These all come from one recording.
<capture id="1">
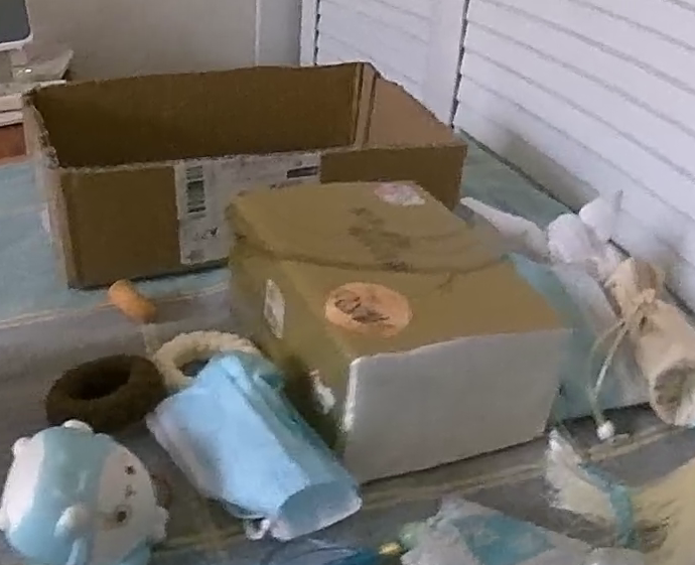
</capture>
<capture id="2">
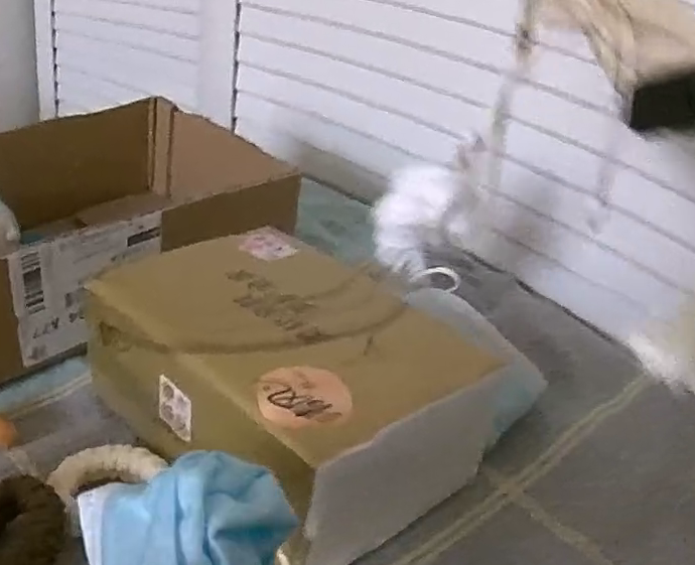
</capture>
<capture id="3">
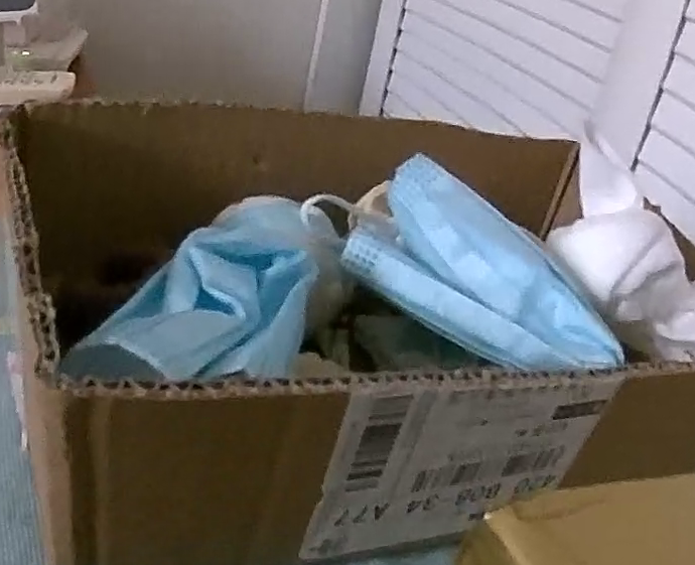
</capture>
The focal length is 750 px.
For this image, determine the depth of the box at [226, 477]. About 14.4 centimetres.
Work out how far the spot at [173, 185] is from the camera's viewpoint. About 24.7 centimetres.
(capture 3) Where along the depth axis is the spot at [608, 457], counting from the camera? About 19.6 centimetres.
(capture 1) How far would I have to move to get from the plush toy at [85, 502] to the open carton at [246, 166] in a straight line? About 20.6 centimetres.
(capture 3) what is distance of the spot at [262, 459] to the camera About 14.4 centimetres.
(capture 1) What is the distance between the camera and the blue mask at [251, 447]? About 23.4 centimetres.
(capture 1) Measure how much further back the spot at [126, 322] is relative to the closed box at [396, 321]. About 8.6 centimetres.
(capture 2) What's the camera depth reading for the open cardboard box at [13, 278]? About 28.2 centimetres.
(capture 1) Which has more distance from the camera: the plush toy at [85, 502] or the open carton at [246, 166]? The open carton.
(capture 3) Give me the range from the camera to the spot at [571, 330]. About 19.0 centimetres.
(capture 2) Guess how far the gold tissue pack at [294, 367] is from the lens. About 24.0 centimetres.
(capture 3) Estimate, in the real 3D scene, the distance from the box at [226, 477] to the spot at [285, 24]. About 79.2 centimetres.
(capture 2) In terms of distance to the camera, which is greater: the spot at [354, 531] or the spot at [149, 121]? The spot at [149, 121].
